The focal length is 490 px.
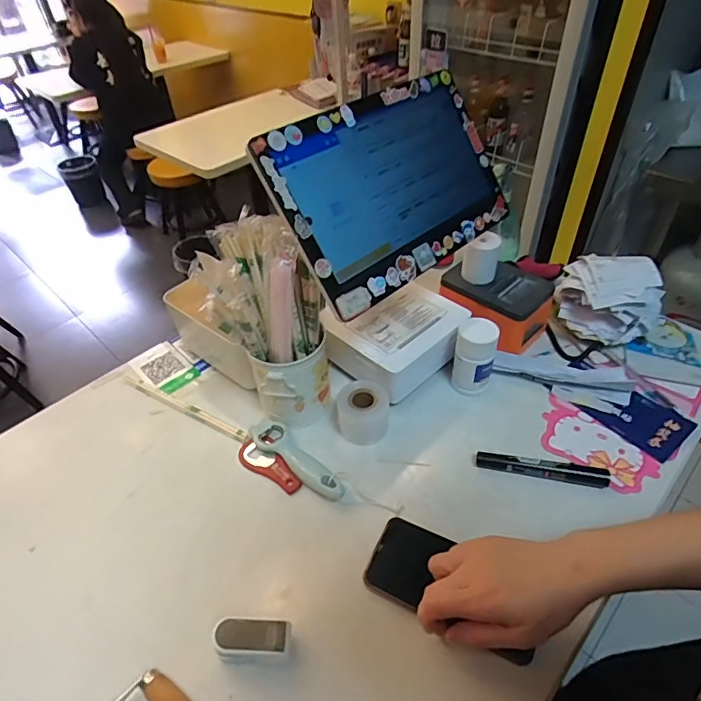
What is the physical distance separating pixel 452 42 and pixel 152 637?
173.4 cm

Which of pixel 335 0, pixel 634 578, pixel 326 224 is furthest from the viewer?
pixel 335 0

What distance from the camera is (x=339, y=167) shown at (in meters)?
0.479

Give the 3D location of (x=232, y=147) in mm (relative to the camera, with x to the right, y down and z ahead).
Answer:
(-532, -917, 2198)

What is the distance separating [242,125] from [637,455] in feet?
7.051

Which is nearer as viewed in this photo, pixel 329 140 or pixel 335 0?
pixel 329 140

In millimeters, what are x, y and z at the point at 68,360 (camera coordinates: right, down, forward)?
(-1287, 47, 2213)

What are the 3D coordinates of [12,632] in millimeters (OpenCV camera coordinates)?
(-311, 260, 447)

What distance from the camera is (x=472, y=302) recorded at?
0.653m

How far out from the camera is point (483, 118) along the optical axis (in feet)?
5.345

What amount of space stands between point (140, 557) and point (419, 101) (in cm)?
57.0

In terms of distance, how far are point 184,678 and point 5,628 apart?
18.0cm

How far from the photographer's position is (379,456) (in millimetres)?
567

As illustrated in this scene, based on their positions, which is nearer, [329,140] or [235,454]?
[329,140]

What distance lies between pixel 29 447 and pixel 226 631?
1.234ft

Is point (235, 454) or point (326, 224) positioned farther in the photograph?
point (235, 454)

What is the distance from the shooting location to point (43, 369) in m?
2.195

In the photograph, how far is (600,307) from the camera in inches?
24.93

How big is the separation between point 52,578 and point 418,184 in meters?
0.553

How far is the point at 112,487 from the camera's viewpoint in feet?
1.827

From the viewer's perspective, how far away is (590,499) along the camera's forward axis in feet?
1.721

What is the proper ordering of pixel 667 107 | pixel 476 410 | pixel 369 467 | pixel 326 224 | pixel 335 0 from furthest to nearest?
pixel 335 0, pixel 667 107, pixel 476 410, pixel 369 467, pixel 326 224

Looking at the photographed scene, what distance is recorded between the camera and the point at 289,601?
1.512ft
